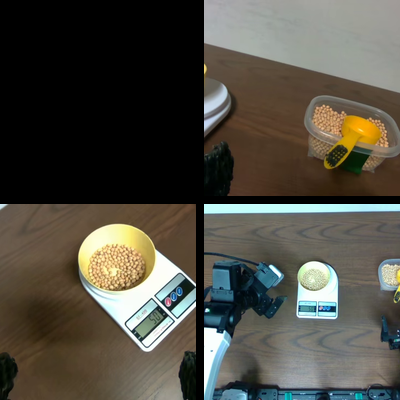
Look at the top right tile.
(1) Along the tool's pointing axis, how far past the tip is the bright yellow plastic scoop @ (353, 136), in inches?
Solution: 5.5 in
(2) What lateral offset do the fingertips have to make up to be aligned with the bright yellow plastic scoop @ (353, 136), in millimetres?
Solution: right by 54 mm
